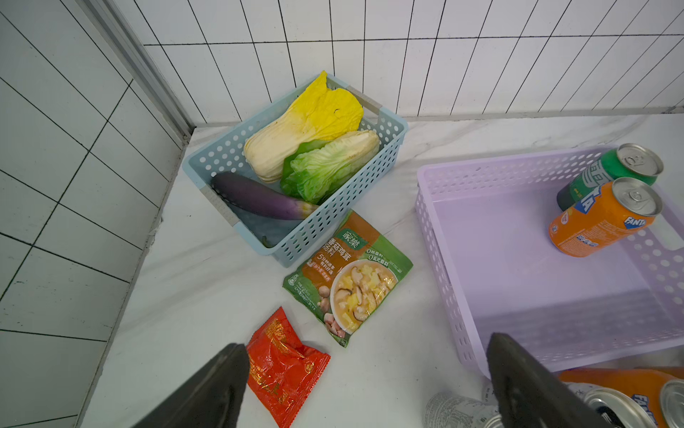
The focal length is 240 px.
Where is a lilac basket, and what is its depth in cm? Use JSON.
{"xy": [597, 308], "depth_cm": 33.9}
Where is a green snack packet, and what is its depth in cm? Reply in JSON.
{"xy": [343, 283], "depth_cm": 34.0}
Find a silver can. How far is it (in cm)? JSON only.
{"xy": [452, 411], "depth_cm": 22.2}
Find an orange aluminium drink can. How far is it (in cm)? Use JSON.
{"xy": [621, 207], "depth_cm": 28.1}
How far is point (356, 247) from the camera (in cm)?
36.4
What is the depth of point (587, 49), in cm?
45.0
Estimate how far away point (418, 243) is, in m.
0.38
